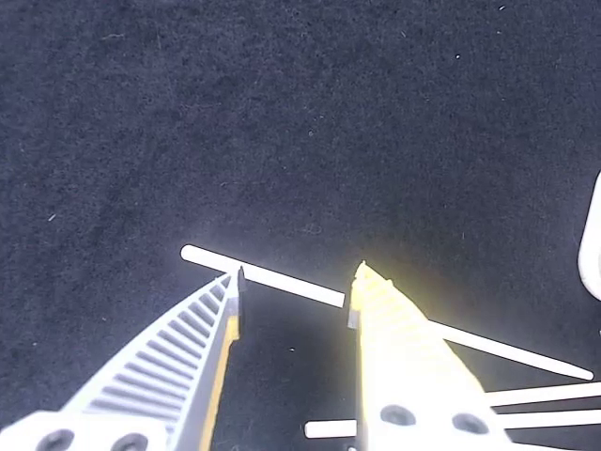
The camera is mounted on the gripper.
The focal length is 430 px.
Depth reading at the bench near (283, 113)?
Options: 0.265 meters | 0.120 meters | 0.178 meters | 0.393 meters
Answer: 0.178 meters
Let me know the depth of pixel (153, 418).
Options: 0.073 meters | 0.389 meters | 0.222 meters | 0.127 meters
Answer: 0.073 meters
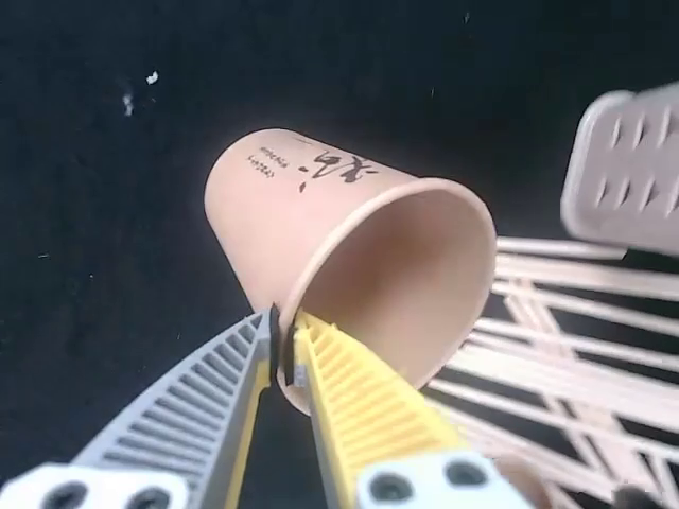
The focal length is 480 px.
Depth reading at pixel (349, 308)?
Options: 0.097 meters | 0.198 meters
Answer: 0.198 meters
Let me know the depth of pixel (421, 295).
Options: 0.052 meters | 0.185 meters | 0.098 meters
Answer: 0.185 meters
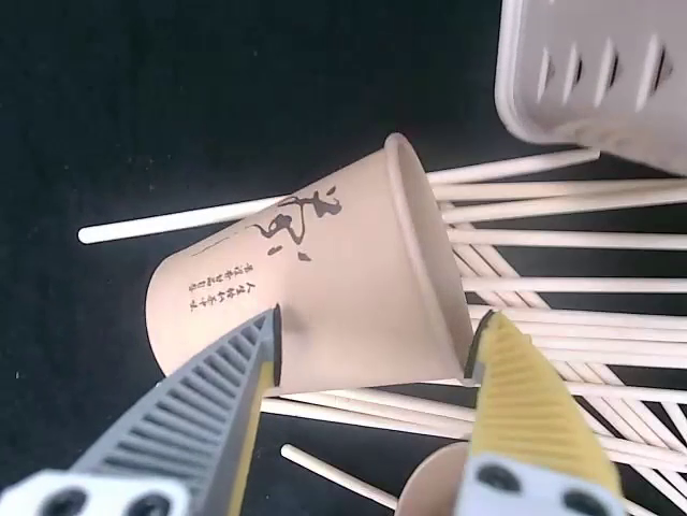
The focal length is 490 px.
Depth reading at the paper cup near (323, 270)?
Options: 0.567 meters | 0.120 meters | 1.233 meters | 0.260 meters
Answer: 0.120 meters
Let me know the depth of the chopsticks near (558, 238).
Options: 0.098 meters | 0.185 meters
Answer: 0.185 meters
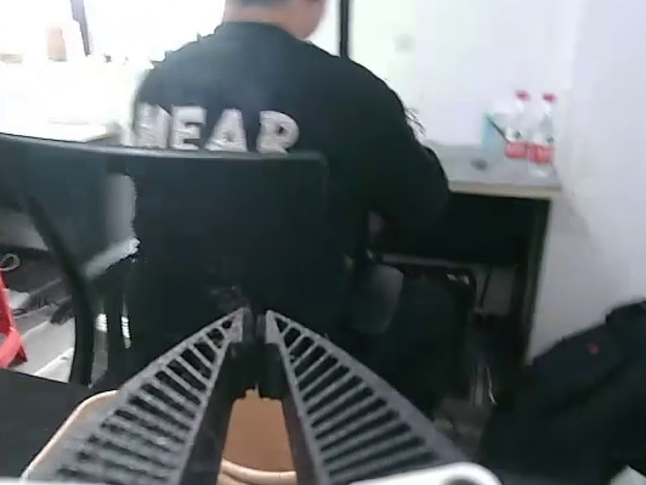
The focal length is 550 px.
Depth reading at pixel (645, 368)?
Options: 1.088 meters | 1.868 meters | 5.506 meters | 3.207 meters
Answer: 1.088 meters
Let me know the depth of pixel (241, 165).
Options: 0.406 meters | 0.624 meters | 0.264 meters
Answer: 0.624 meters
